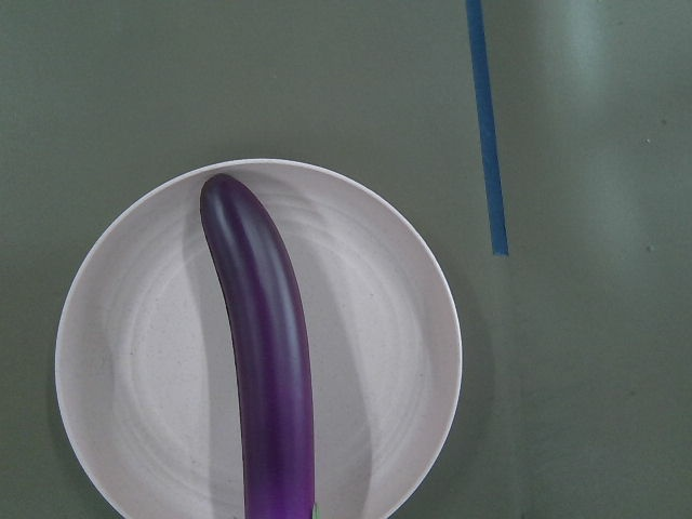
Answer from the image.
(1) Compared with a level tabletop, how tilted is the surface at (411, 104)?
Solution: Roughly 0°.
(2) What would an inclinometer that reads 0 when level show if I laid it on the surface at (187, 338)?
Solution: Roughly 4°.
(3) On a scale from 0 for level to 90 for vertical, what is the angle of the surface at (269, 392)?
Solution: Roughly 5°.
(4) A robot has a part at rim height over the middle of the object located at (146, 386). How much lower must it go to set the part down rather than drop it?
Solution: Roughly 2.8cm.
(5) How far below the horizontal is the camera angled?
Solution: Roughly 85°.
